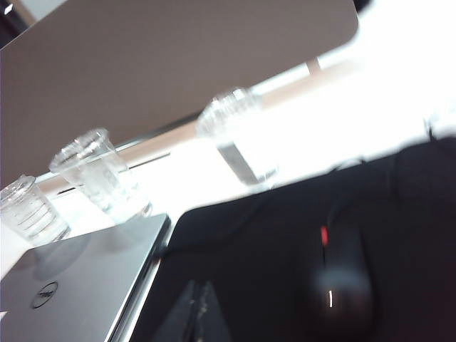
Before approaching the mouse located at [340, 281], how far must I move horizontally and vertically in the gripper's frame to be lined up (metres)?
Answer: It's 0.087 metres right and 0.115 metres down in the gripper's frame.
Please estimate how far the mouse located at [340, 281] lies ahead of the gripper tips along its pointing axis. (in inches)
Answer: The mouse located at [340, 281] is 4.0 inches ahead.
